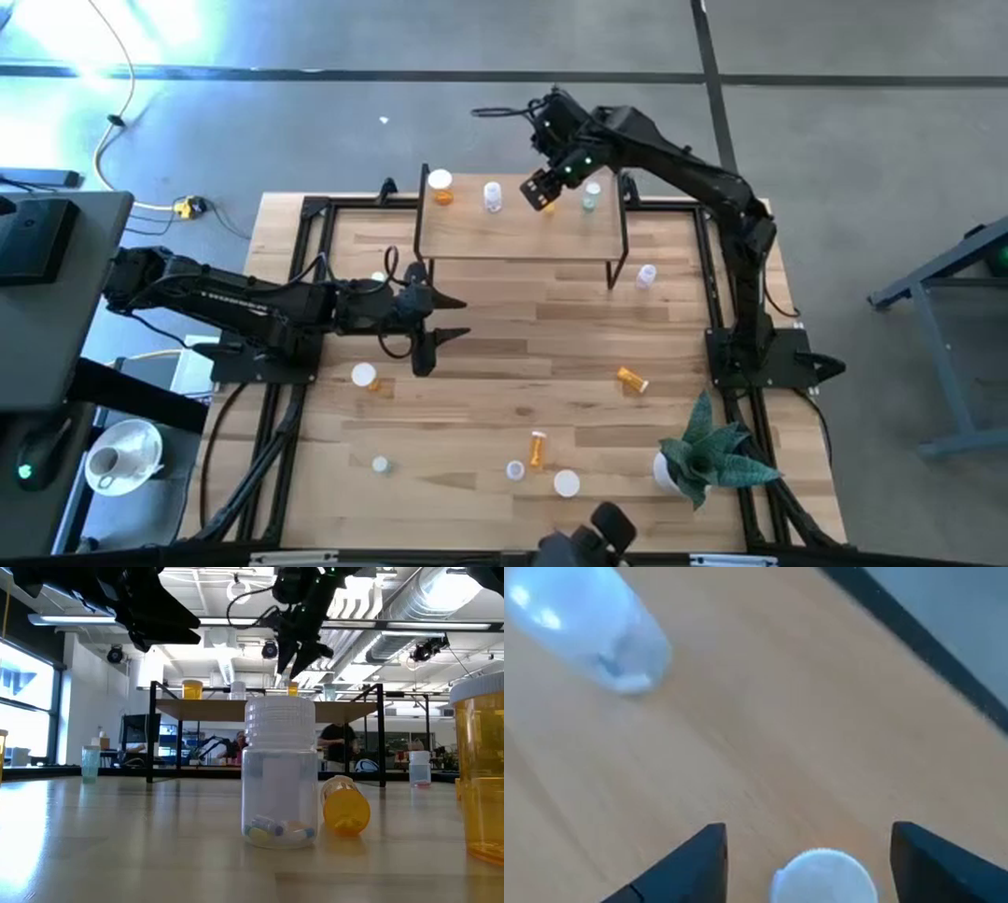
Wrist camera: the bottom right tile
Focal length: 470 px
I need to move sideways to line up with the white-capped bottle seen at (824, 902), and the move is 0.008 m to the right.
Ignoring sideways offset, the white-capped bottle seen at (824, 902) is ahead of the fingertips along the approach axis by 0.047 m.
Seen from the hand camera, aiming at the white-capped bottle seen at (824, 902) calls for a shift down.
